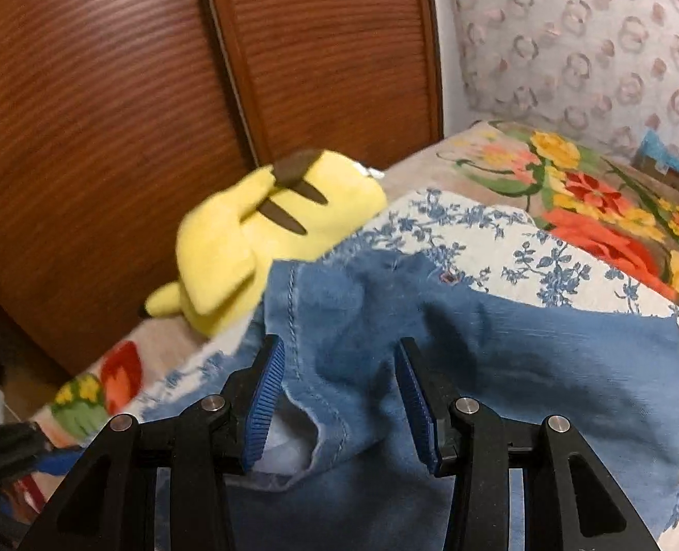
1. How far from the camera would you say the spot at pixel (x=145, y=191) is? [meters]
0.548 m
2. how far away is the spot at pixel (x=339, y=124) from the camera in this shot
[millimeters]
758 mm
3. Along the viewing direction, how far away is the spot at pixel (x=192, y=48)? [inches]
18.1 in
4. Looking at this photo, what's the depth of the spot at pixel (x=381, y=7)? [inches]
25.3 in
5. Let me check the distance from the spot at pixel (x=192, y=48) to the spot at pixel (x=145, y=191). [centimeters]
31.0 cm
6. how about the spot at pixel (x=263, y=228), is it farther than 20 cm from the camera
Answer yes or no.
yes
